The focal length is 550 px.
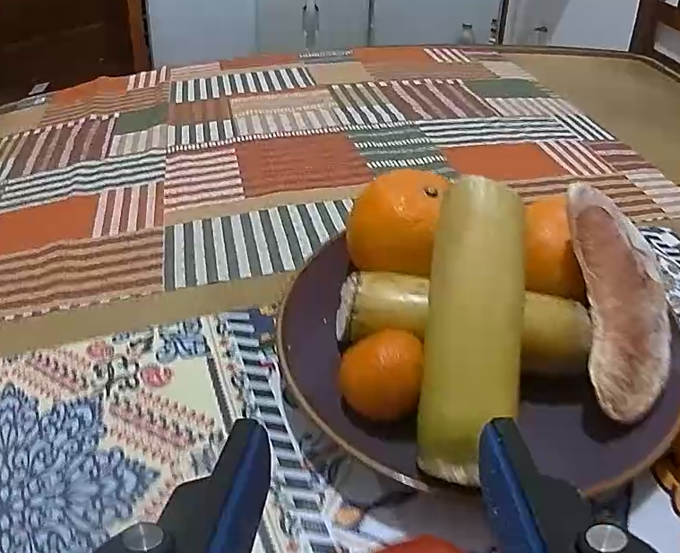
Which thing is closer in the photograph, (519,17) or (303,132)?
(303,132)

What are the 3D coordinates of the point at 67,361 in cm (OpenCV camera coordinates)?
(-14.4, 4.3, 26.3)

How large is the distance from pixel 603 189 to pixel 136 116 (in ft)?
2.70

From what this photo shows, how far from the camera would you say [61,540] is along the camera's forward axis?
18.5 cm

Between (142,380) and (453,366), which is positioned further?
(142,380)

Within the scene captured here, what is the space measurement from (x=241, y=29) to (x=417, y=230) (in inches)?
76.20

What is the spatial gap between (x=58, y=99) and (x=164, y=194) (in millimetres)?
568

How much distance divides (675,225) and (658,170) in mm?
182

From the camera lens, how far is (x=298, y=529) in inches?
7.66

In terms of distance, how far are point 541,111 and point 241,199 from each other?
2.053 feet

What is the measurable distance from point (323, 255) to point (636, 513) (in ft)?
0.64

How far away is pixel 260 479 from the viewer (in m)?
0.11

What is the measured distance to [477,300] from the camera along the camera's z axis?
0.19m

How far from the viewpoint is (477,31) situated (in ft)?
6.97

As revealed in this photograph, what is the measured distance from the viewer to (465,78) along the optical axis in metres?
1.12

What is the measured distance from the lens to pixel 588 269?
220 millimetres

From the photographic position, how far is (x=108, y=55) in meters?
2.30

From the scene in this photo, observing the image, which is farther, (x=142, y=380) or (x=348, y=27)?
(x=348, y=27)

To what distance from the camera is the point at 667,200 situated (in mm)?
758

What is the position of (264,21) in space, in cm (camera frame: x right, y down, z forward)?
(-24.7, -80.7, 160.6)

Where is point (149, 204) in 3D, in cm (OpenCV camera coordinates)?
(-26.1, -9.8, 71.9)

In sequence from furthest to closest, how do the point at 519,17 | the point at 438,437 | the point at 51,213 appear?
the point at 519,17 → the point at 51,213 → the point at 438,437

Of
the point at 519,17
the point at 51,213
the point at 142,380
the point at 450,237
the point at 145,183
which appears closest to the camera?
the point at 450,237
